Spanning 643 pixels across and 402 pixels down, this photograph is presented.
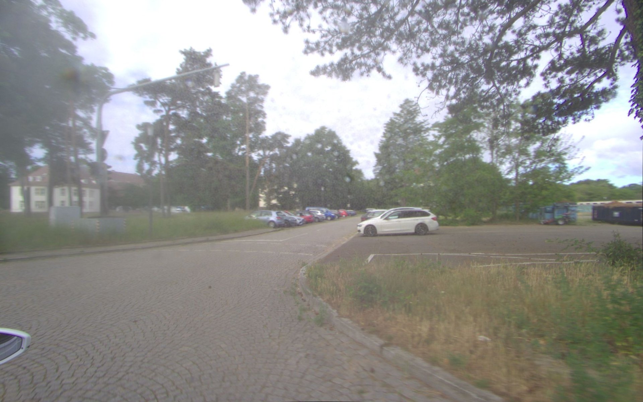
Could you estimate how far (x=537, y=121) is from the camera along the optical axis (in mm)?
11328

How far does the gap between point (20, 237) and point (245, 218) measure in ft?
42.4

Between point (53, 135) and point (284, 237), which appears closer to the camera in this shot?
point (284, 237)

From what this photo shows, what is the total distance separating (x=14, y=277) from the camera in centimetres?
740

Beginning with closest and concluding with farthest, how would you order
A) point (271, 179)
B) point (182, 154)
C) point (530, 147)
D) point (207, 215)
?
point (207, 215)
point (530, 147)
point (182, 154)
point (271, 179)

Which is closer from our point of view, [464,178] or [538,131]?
[538,131]

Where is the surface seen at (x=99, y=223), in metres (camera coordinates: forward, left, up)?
(13.97, 9.46, -0.66)

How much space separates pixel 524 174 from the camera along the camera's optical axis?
987 inches

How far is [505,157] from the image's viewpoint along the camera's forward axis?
25.6 m

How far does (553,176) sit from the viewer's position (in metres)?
22.0

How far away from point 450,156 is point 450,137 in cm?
211

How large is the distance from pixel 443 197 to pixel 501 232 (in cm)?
828

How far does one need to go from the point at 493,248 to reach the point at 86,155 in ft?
215

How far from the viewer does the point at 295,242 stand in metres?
15.4

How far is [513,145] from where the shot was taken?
2803 cm

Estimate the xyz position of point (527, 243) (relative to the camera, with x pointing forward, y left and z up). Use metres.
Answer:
(12.82, -8.00, -1.35)

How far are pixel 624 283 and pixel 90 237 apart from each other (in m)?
16.6

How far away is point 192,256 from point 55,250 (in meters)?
5.82

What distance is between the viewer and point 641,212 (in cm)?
2638

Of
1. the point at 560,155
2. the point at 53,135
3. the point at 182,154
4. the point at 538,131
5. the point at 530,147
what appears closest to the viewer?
the point at 538,131

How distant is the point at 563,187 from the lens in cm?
2481

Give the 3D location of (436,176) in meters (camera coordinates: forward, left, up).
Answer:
(26.85, -9.37, 2.42)

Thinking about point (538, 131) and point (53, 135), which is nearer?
point (538, 131)
